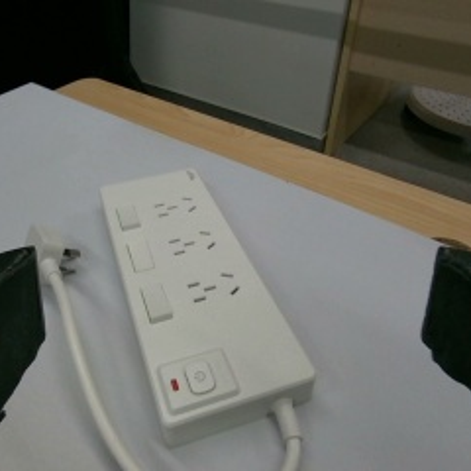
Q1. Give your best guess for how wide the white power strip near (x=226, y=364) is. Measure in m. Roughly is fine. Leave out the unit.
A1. 0.08

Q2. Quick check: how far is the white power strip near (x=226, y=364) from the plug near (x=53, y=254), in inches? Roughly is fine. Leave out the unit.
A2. 6

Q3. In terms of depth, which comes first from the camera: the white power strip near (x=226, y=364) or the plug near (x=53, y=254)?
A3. white power strip

